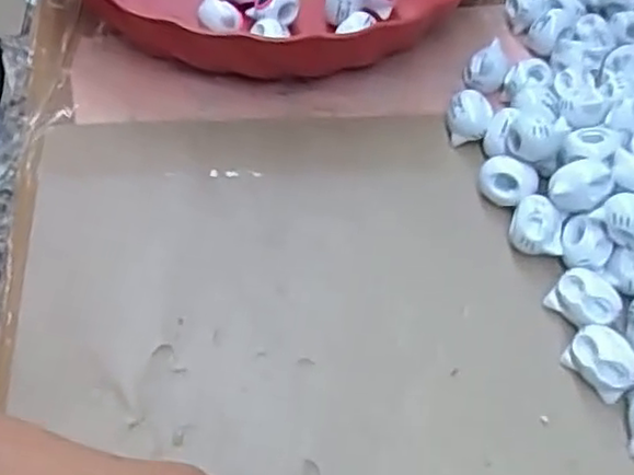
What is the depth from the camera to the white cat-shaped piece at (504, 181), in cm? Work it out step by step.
Edges: (477, 181), (538, 181)
Actual size across the view ≈ 2.7 cm
Size in the image = 538 - 477 = 61 px
Focal length ≈ 740 px
Distance = focal length · actual size / size in the image = 740 · 2.7 / 61 = 32.8 cm
